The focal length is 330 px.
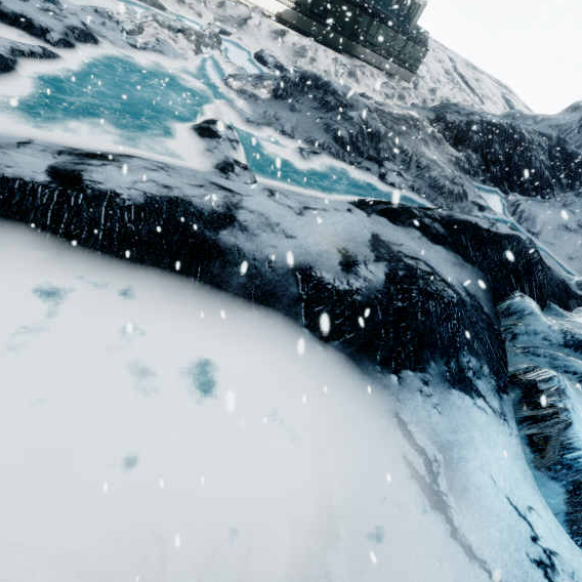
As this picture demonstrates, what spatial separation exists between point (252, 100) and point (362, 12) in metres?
19.1

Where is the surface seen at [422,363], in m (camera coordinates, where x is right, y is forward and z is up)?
(2.03, 5.11, -1.12)

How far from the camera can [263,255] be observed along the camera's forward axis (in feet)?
17.4

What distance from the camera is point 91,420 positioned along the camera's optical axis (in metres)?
3.19

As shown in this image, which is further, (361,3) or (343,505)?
(361,3)

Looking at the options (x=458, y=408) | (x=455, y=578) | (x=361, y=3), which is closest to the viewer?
(x=455, y=578)

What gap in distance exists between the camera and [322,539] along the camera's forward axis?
127 inches

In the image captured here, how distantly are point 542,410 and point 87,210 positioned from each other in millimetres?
7250

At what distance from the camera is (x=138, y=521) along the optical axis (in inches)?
110

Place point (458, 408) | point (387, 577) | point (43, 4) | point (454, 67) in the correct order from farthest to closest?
1. point (454, 67)
2. point (43, 4)
3. point (458, 408)
4. point (387, 577)

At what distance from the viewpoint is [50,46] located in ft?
25.8

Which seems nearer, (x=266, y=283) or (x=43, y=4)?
(x=266, y=283)

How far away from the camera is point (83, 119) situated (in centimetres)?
668

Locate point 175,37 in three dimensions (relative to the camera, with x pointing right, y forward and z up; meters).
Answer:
(-4.25, 11.98, 9.30)

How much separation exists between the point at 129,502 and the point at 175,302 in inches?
89.3

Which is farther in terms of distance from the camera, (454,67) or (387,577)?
(454,67)

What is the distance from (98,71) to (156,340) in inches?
343

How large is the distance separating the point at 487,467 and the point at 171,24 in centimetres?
1707

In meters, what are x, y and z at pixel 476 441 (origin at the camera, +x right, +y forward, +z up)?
(2.62, 4.68, -2.12)

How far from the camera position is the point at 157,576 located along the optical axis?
2593 mm

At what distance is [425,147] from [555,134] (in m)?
19.0

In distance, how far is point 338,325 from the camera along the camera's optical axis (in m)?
5.03

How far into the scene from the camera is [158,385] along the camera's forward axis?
368cm
